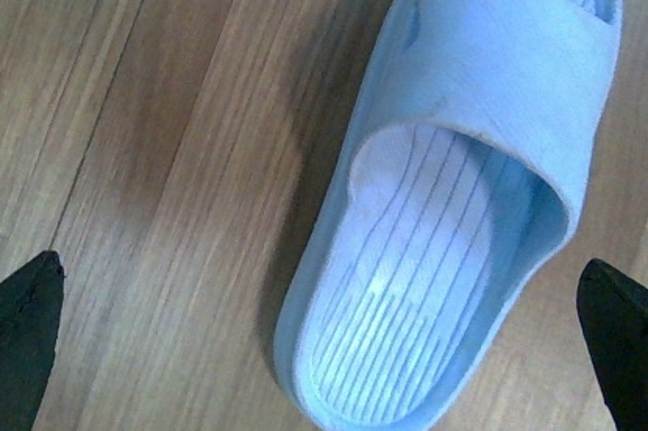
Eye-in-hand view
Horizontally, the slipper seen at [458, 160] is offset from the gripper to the right.
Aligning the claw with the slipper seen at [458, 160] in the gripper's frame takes 2.8 in to the right and 2.7 in down.
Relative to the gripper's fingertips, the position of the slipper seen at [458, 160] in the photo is higher.
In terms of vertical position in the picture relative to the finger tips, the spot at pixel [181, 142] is further up.
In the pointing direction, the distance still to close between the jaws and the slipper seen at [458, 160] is 5.7 in.
